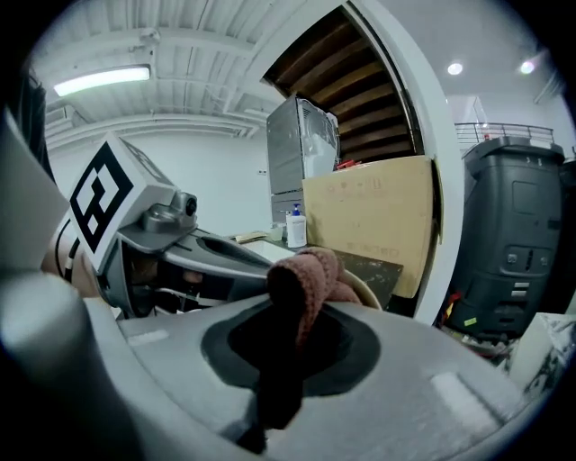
Operator: is pixel x=177, y=241 behind pixel x=264, y=201 depth-wise
Robot: no
Operator: Pixel x=185, y=161 closer than 3 m to the lens?
Robot: yes
Operator: Can you tell if pixel x=344, y=131 is closer to the camera than pixel x=409, y=271?
Robot: no
Operator: depth of pixel x=337, y=142
Robot: ~1.18 m
Operator: Can you tell how far pixel x=262, y=201 is from the camera?
Robot: ~2.90 m
Operator: How far apart, point to point, are pixel x=409, y=271 and pixel x=344, y=131?
Robot: ~2.07 m
Operator: I need the actual distance from pixel x=264, y=201 to pixel x=337, y=142, not the on-screen one.
Robot: ~2.06 m
